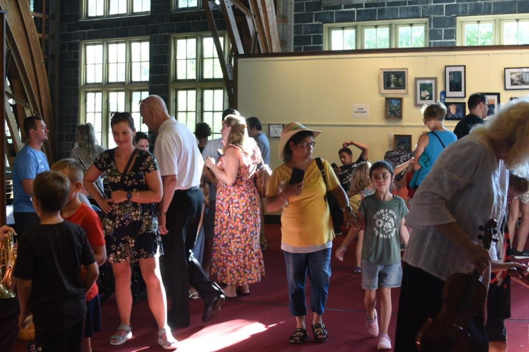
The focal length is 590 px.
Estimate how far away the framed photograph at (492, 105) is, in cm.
884.4
